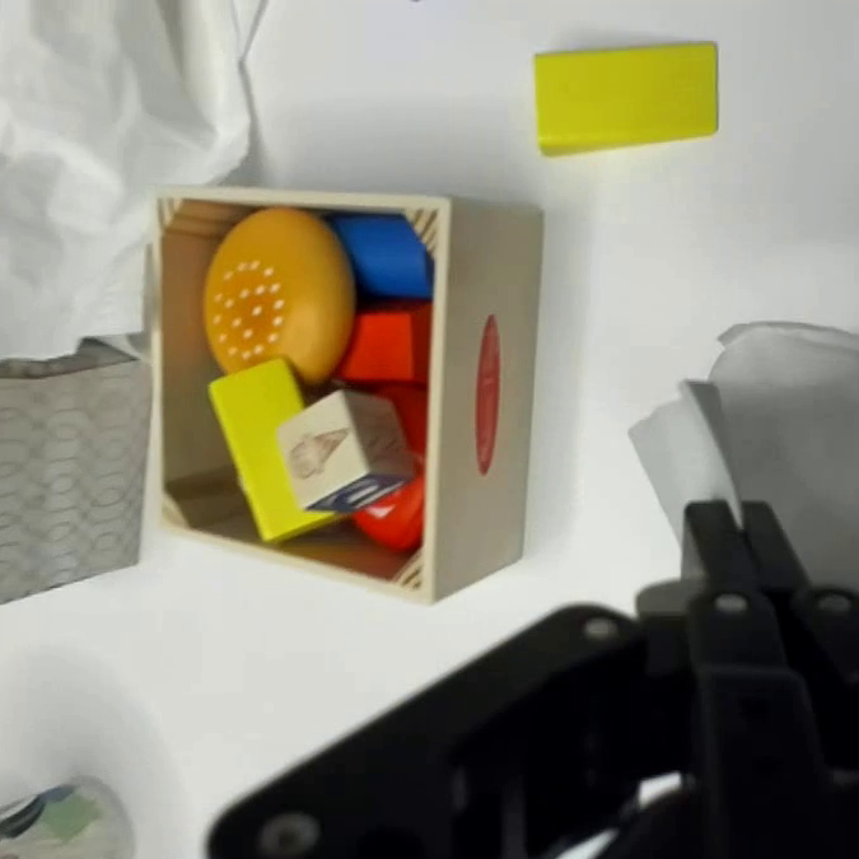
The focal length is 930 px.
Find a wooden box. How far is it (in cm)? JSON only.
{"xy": [494, 528], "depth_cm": 34.0}
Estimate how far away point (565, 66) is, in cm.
30.4
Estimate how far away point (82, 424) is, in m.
0.41
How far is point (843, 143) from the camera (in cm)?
29.1
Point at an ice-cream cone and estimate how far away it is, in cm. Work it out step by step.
Pixel: (317, 453)
Edge pixels: (295, 472), (339, 428)
Apparent size = sqrt((339 - 295)^2 + (472 - 428)^2) = 62 px
Real size ≈ 2.1 cm
Distance = focal length * real size / apparent size = 930 * 2.1 / 62 = 31.5 cm
